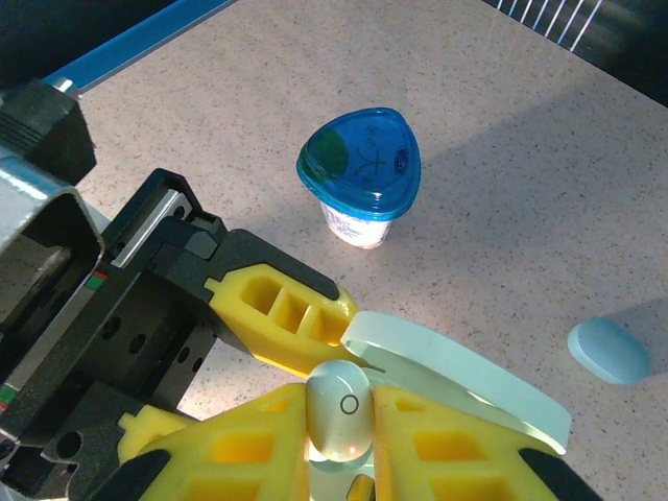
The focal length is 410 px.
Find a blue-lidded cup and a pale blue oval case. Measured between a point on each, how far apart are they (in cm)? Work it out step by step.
Blue-lidded cup: at (360, 167), depth: about 32.0 cm
Pale blue oval case: at (611, 350), depth: about 32.5 cm
Difference in the image plane: about 24.9 cm
Depth difference = 32.5 - 32.0 = 0.5 cm
Distance = sqrt(difference in the image plane^2 + depth difference^2) = sqrt(24.9^2 + 0.5^2) = 24.9 cm
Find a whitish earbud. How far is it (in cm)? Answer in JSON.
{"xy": [339, 407], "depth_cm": 8.6}
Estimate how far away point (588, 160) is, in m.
0.43
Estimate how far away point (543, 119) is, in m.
0.46
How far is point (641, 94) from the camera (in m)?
0.46
